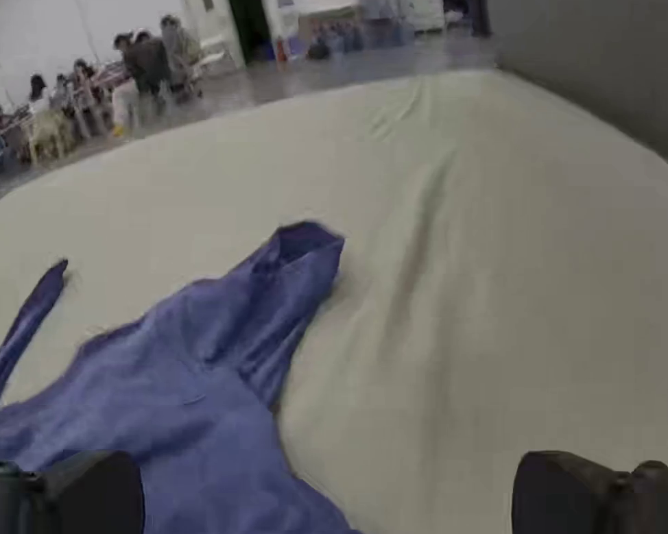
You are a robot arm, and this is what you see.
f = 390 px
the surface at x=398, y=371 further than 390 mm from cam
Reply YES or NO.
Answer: NO.
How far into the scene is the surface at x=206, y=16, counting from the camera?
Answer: 5608 mm.
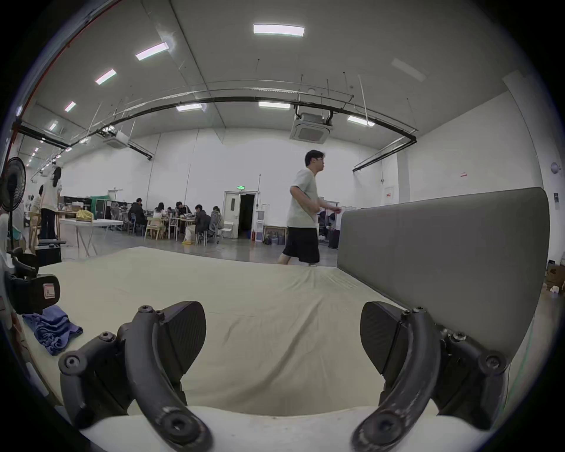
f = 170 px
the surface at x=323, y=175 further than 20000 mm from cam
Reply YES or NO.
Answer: NO.
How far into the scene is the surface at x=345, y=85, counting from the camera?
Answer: 3696 mm.
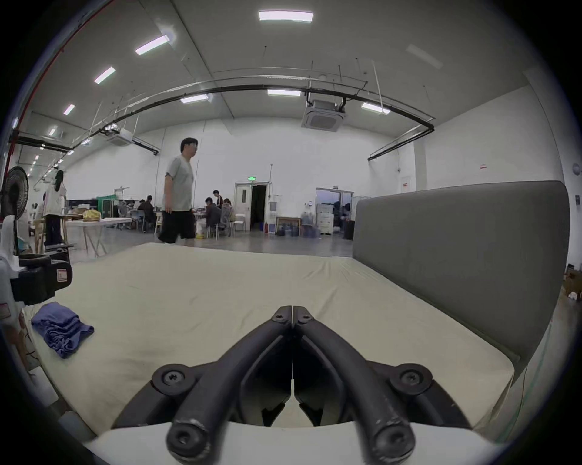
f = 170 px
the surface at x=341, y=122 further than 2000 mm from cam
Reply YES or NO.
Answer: YES.
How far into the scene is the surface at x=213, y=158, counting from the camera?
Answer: 6790 mm.
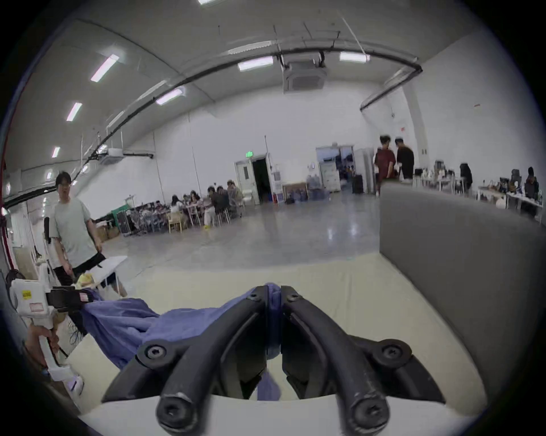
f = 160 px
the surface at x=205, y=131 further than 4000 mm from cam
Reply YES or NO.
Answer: YES.
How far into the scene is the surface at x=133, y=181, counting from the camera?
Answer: 7234 mm.
